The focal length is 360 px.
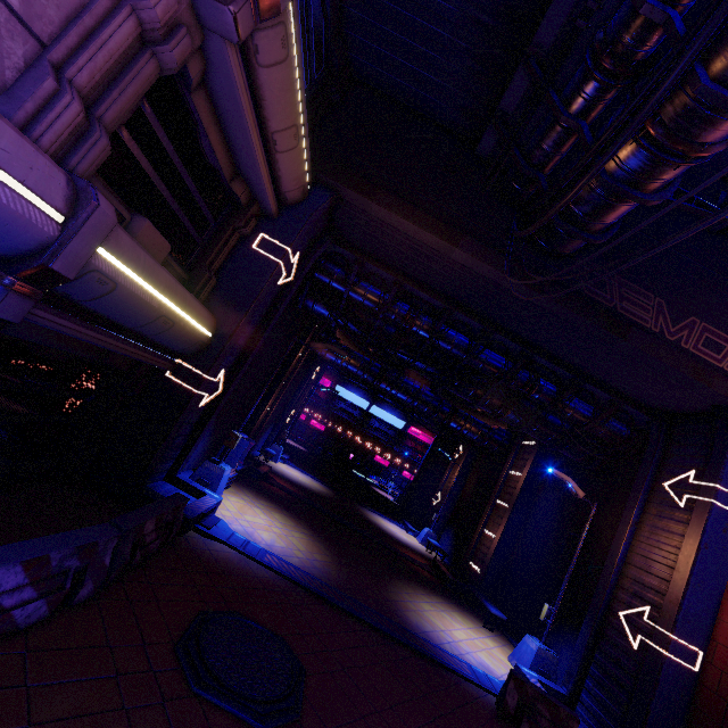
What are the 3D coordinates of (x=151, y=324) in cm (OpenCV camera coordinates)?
(-380, -70, 652)

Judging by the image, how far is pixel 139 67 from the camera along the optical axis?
4719 millimetres

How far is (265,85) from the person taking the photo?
6332 mm

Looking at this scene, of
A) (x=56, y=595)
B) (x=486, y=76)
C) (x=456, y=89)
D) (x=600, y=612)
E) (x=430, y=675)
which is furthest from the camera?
(x=600, y=612)

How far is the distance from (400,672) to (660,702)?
6195 mm

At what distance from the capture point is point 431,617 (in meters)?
11.8

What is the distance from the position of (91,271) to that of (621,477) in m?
16.5

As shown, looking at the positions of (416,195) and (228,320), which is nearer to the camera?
(228,320)

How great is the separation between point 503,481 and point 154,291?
19.1 metres

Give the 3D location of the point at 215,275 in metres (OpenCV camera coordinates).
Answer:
(-3.75, -2.23, 9.20)

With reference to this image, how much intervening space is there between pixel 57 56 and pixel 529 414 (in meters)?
15.1

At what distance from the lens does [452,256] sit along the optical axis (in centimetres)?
990

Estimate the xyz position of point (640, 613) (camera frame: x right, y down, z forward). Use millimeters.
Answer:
(7378, 6650, 9695)

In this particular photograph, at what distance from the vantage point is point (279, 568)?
357 inches

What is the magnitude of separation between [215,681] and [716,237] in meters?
15.9

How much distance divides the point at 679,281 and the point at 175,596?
14130 mm

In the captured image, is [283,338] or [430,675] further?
[283,338]

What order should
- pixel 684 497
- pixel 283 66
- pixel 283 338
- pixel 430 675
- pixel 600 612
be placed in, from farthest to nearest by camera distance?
pixel 283 338 > pixel 600 612 > pixel 684 497 > pixel 430 675 > pixel 283 66

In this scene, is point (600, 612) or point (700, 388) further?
point (600, 612)

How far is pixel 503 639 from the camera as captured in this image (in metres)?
13.5

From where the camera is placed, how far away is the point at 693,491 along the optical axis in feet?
33.1

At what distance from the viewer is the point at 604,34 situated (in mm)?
6234

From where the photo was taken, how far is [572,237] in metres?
8.98
